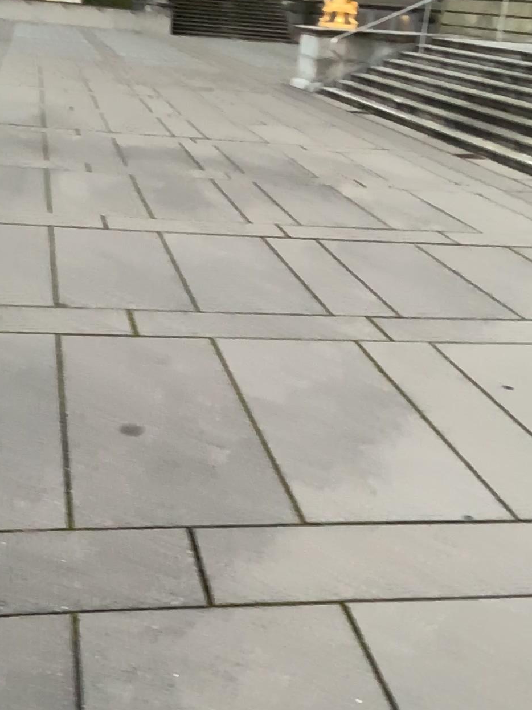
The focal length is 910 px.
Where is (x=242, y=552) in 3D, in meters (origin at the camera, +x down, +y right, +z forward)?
(0.59, -0.07, 2.71)

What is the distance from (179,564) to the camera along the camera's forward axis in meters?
2.61

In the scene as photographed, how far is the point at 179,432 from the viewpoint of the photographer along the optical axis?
3.40 meters

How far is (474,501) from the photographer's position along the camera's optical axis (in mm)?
3168

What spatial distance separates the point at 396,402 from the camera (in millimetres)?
3893

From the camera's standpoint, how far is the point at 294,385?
395 cm

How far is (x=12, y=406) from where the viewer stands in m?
3.44

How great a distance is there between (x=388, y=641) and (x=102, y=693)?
2.54 ft

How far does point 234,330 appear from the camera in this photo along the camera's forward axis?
4521mm

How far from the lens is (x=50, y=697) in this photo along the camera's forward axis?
204 centimetres

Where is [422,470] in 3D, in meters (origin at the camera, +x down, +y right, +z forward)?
(0.42, 0.57, 3.33)

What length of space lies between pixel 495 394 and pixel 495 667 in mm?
1922

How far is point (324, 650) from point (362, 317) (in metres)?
2.79

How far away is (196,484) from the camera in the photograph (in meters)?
3.06

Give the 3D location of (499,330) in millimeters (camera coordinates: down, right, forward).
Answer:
(-132, 1256, 4974)
